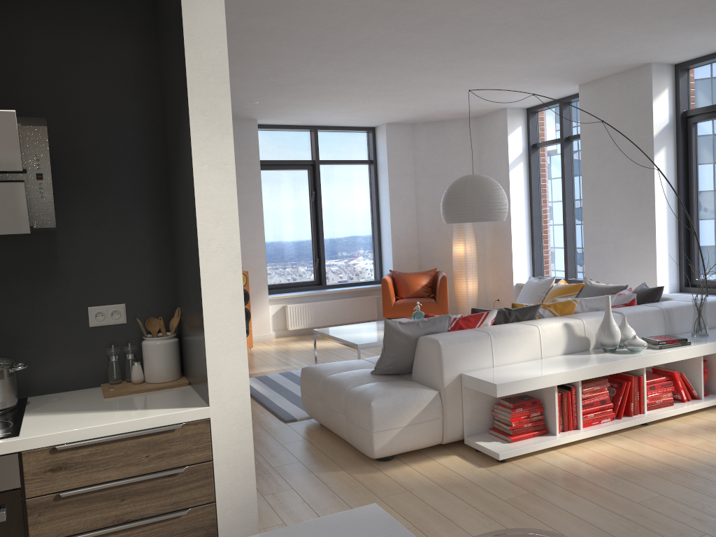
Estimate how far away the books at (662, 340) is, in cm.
449.0
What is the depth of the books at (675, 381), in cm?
454.4
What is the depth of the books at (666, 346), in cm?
451.4
